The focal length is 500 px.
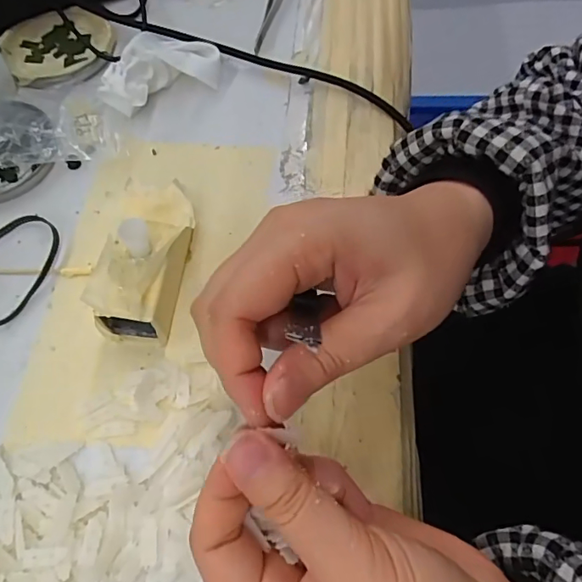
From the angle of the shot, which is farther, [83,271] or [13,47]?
[13,47]

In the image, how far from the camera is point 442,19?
2.059 feet

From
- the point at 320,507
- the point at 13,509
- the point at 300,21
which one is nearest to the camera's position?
the point at 320,507

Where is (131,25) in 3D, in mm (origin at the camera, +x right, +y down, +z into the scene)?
(-118, -196, 368)

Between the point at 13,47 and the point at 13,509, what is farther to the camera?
the point at 13,47

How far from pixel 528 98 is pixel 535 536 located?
224 millimetres

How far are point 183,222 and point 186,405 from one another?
94 millimetres

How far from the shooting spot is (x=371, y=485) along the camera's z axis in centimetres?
23.7

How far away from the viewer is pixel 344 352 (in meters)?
0.174

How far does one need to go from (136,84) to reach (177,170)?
6.3 centimetres

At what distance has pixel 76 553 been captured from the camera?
0.212 meters

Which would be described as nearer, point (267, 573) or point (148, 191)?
point (267, 573)

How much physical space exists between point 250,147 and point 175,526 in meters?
0.229

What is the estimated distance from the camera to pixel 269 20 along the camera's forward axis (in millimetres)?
379

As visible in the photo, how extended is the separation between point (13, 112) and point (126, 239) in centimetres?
16.5

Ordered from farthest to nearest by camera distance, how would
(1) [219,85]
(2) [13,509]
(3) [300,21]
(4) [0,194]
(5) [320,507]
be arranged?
(3) [300,21]
(1) [219,85]
(4) [0,194]
(2) [13,509]
(5) [320,507]

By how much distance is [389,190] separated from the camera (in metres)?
0.264

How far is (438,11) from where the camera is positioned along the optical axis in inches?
24.69

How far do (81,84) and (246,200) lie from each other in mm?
151

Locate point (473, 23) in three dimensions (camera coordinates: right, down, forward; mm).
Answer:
(229, -336, 638)

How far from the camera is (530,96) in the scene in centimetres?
28.2

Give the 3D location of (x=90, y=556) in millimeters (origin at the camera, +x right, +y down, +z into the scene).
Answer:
(-86, 113, 210)

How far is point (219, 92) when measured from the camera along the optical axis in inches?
13.78
